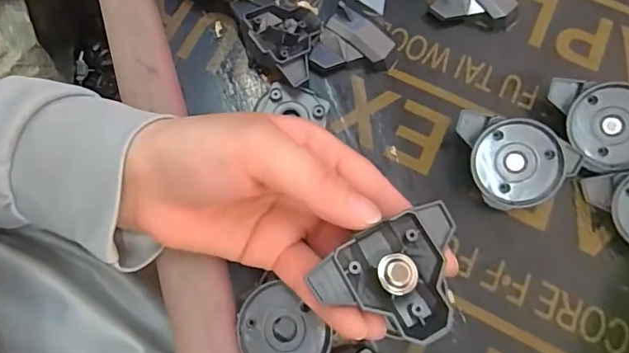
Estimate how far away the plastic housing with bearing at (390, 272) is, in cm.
17.9
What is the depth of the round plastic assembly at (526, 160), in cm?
23.7
